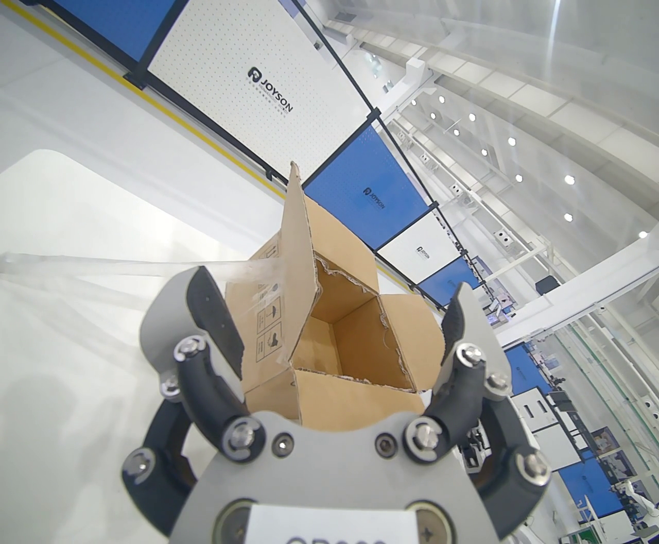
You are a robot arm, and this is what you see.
The surface at (217, 22) is how far from the surface at (85, 249) (meters)? A rough figure will do. Number only.
Answer: 2.1
The surface at (542, 194) is how far from the surface at (265, 340) (meters)? A rough figure will do. Number only.
Answer: 7.8
The surface at (465, 272) is how far from the surface at (484, 139) (meters)? A rough figure will do. Number only.
Answer: 4.2
